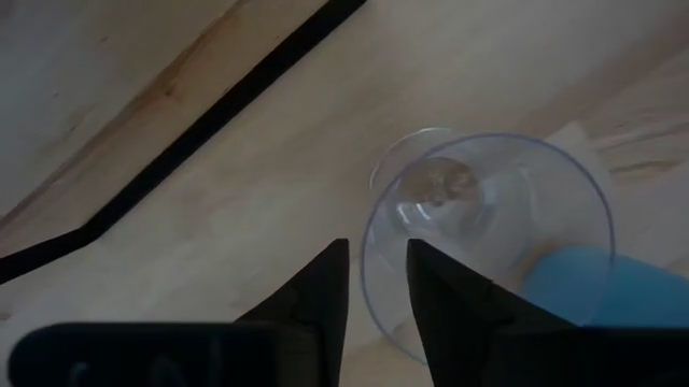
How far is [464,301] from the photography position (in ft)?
0.214

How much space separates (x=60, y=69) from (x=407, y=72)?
177 mm

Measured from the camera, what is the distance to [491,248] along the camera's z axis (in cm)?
19.2

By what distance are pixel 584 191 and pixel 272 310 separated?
18.3 cm

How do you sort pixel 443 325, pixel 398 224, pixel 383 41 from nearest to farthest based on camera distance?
1. pixel 443 325
2. pixel 383 41
3. pixel 398 224

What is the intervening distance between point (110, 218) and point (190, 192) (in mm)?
52

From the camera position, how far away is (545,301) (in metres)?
0.155

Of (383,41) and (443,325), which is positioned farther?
(383,41)

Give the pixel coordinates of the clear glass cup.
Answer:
[490, 225]

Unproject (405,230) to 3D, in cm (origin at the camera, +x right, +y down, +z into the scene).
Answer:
(3.2, 1.9, 19.2)

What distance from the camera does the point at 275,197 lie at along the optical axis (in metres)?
0.191

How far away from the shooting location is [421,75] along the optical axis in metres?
0.170

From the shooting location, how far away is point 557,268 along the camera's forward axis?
17.2 centimetres

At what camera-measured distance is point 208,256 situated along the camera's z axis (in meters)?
0.202

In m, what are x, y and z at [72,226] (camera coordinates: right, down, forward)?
(-0.161, 0.017, 0.202)

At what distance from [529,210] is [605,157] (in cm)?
4.5

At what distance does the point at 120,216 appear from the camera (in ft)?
0.652

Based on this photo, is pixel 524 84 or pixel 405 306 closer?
pixel 524 84
